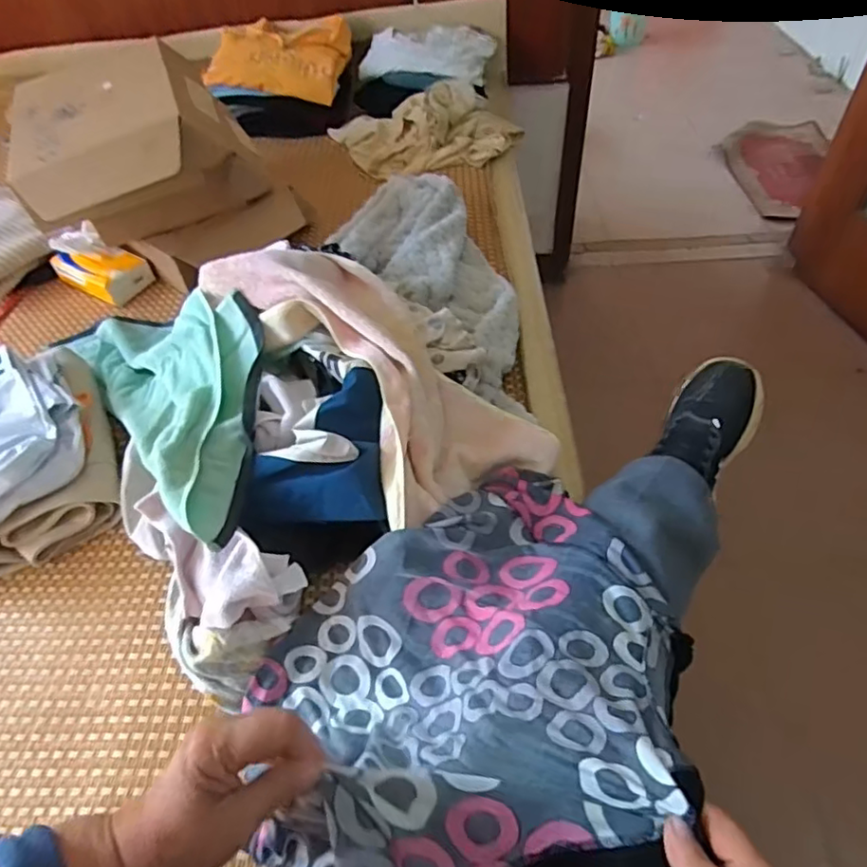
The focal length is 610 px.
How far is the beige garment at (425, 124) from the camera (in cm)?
136.3
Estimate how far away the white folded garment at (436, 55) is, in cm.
146.0
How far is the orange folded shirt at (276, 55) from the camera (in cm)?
144.5
